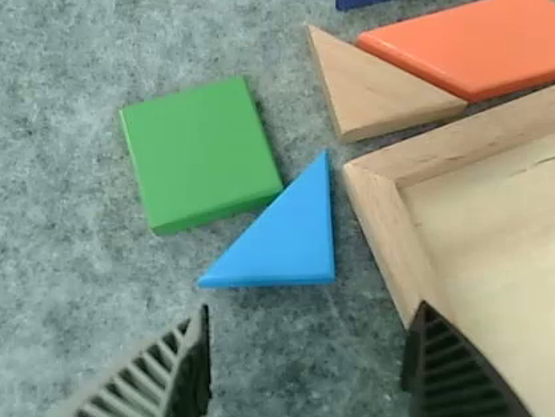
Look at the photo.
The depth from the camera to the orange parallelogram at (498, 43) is 0.158 m.
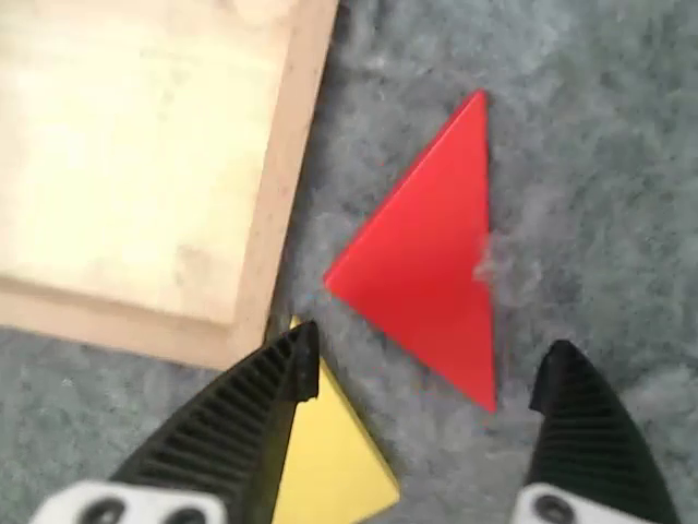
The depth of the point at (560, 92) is 0.143 m.
